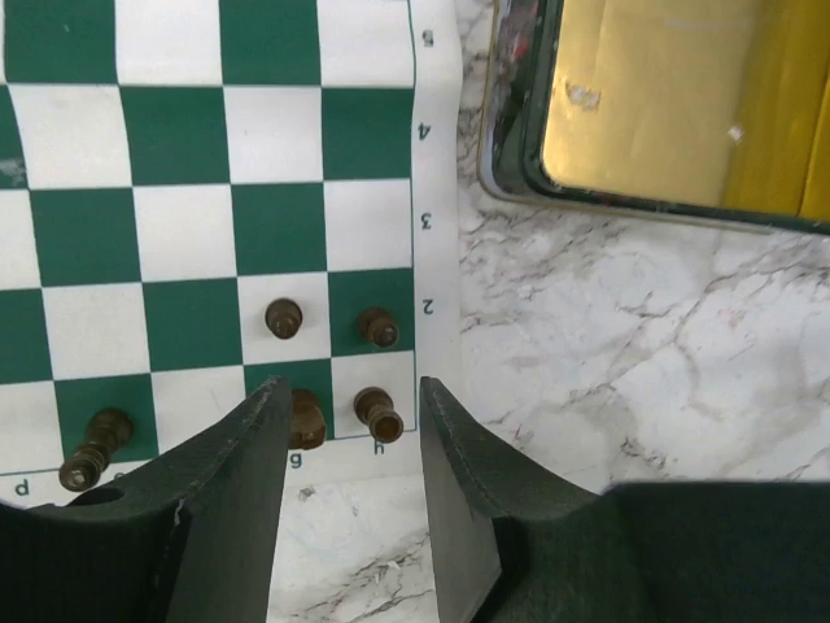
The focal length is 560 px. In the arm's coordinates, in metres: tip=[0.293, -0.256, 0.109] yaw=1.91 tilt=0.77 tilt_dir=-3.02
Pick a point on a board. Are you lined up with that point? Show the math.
Board: pixel (122, 168)
Where the gripper would land if it went straight down: (317, 335)
Gap right in the image ≈ -0.074 m
Gap up in the image ≈ 0.067 m
Image right, in the arm's axes = (cos(yaw), sin(yaw)) = (cos(1.91), sin(1.91)) = (-0.333, 0.943)
Image up, in the arm's axes = (-sin(yaw), cos(yaw)) = (-0.943, -0.333)
Move = gap right * image right + gap up * image up = -0.074 * (-0.333, 0.943) + 0.067 * (-0.943, -0.333) = (-0.039, -0.092) m
New position = tip + move = (0.293, -0.256) + (-0.039, -0.092) = (0.254, -0.348) m
Distance to move = sqrt((-0.039)^2 + (-0.092)^2) = 0.100 m
Lined up (within 0.02 m)? 0.100 >= 0.02, so no
